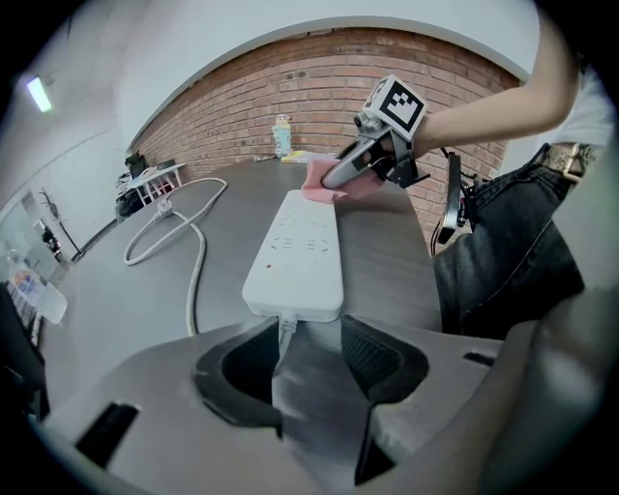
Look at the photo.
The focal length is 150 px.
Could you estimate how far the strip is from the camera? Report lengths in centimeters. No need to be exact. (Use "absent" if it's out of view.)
14
